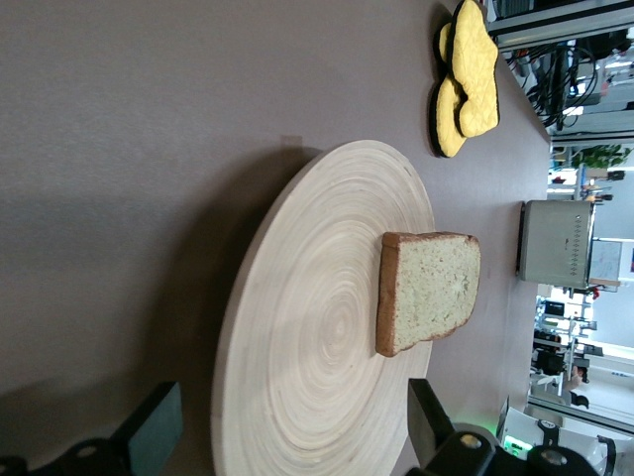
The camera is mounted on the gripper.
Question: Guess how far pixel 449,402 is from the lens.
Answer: Maybe 65.6cm.

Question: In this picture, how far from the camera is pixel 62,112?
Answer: 15.5cm.

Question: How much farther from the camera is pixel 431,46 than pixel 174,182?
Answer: Pixel 431,46 is 26.9cm farther back.

